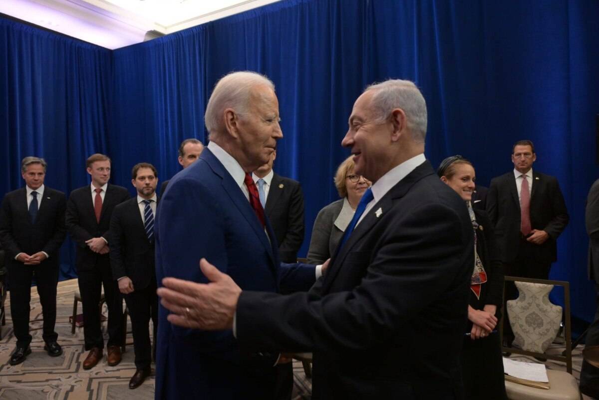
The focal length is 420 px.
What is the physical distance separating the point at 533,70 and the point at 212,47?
457 centimetres

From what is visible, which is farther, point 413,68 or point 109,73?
point 109,73

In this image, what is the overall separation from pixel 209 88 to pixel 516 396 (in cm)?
600

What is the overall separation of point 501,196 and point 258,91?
3.50m

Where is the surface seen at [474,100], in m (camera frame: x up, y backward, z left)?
(1.07, -4.55, -1.88)

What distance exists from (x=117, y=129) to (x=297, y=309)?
806 centimetres

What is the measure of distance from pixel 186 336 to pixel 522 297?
2.71 m

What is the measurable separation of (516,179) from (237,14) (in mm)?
4555

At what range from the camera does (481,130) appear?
453 cm

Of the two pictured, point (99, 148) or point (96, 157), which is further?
point (99, 148)

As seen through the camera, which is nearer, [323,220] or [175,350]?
[175,350]

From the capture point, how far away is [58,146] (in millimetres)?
7102

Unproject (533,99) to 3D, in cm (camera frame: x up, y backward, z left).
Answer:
(101, -430, -237)

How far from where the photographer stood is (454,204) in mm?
1040

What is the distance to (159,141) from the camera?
7.47m

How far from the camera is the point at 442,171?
247cm

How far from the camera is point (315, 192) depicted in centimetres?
570

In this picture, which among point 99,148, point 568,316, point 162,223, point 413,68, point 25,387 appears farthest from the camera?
point 99,148

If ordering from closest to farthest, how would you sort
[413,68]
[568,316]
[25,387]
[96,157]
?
1. [568,316]
2. [25,387]
3. [96,157]
4. [413,68]

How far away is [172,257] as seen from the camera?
3.54 feet

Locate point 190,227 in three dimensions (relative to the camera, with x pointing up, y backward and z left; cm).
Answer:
(-7, -108, 28)

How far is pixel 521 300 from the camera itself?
10.0ft

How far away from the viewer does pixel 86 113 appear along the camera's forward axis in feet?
25.0
